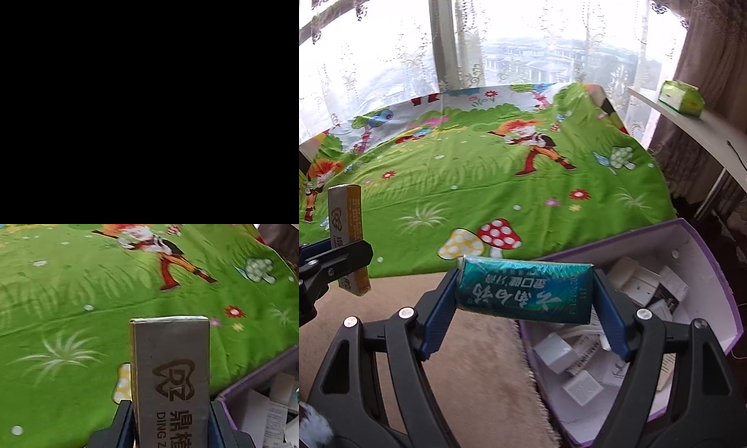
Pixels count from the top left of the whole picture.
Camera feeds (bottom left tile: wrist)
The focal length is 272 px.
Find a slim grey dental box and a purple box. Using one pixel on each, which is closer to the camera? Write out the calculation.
Slim grey dental box: at (171, 402), depth: about 10.2 cm
Purple box: at (266, 373), depth: about 35.9 cm
Comparison: 10.2 < 35.9
Closer: slim grey dental box
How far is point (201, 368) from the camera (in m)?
0.104
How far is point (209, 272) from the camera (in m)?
0.469
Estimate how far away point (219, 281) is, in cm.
45.9
